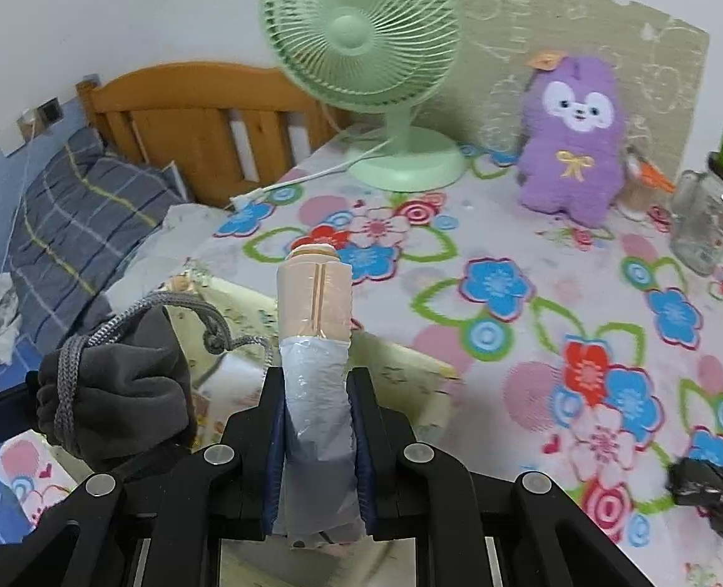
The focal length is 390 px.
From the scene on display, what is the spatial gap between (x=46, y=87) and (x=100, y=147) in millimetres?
320

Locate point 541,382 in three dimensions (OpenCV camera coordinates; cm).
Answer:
(15.0, 7.3, 28.8)

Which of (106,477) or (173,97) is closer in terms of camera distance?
(106,477)

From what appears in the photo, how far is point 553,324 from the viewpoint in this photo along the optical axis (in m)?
0.326

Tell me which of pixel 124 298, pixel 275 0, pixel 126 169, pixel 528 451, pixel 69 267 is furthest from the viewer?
pixel 126 169

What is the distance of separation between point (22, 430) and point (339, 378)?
0.122 m

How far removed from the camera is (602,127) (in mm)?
365

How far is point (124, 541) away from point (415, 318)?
0.302 meters

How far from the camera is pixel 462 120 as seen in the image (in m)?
0.551

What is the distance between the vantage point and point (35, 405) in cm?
10.0

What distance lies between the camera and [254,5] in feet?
1.755

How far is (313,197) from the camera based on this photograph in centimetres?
47.9

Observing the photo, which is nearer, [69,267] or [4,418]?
[4,418]

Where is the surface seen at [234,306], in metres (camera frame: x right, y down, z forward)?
(-0.084, 0.009, 0.246)

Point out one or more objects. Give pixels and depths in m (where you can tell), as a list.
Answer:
- purple plush toy (573, 149): 0.381 m
- glass jar (710, 218)
- green fan (363, 24): 0.297 m
- checked pillow (87, 218): 0.759 m
- pouch (125, 393): 0.099 m

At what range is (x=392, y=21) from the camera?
0.964ft

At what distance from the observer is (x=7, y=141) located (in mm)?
727

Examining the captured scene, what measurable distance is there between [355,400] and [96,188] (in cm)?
103.1
